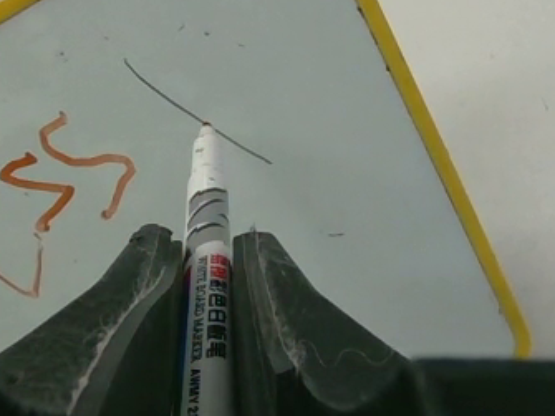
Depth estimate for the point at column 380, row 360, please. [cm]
8.1 centimetres
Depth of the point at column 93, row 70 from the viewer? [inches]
8.1 inches
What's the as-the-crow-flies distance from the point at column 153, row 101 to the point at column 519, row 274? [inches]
7.5 inches
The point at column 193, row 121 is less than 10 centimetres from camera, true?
no
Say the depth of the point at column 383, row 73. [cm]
22.0 centimetres
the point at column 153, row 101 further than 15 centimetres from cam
yes
